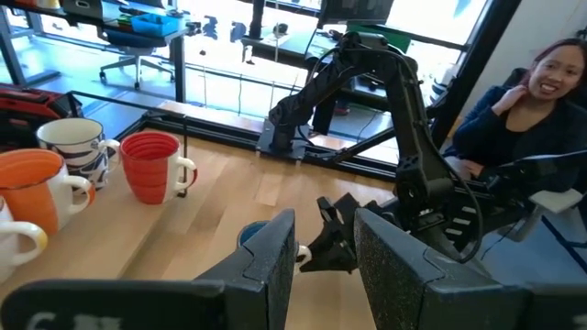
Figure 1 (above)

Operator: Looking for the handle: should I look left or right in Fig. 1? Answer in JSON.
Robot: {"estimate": "left"}
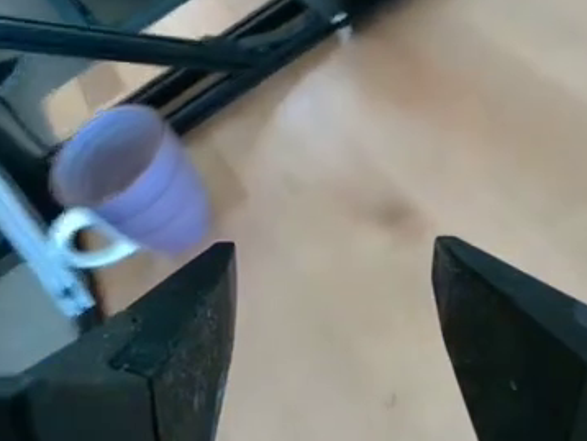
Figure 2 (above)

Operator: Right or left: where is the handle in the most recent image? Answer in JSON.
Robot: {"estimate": "left"}
